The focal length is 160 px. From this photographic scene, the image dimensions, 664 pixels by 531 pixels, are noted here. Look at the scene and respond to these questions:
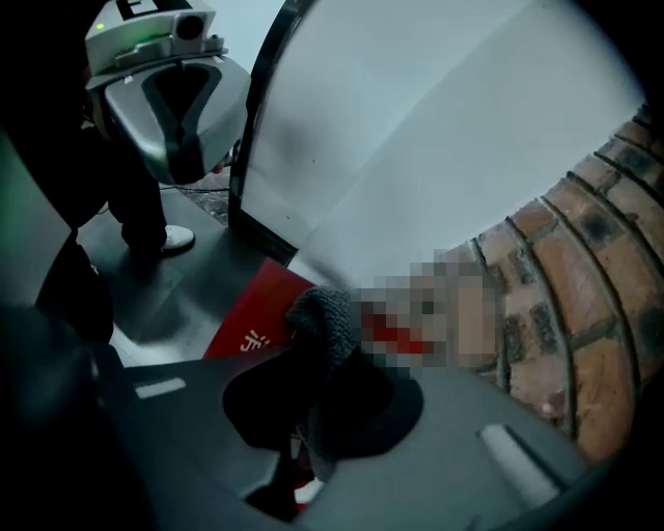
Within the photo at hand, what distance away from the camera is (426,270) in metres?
0.248

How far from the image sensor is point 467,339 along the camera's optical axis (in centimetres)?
12.9

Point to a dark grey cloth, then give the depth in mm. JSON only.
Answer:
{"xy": [325, 323], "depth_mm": 96}

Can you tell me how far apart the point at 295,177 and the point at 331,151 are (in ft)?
0.439

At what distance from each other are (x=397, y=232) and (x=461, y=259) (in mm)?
126

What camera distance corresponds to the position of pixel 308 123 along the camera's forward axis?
0.937ft

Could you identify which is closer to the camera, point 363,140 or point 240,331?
point 240,331

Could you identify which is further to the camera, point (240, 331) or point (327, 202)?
point (327, 202)

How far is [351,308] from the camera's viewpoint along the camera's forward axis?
3.97 inches

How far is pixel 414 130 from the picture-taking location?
201 mm

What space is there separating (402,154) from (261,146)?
36.9 centimetres

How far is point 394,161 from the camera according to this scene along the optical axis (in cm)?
24.8

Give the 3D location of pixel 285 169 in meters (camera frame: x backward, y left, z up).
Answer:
(-0.393, 0.127, 0.254)

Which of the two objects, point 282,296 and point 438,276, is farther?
point 438,276

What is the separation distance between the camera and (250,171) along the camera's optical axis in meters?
0.432

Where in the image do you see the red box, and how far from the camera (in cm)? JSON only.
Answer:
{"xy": [253, 323], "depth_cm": 9.3}

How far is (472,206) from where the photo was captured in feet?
0.582

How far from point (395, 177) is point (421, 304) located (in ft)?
0.737

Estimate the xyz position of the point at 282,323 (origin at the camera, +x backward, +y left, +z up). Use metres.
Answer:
(-0.115, 0.038, -0.049)
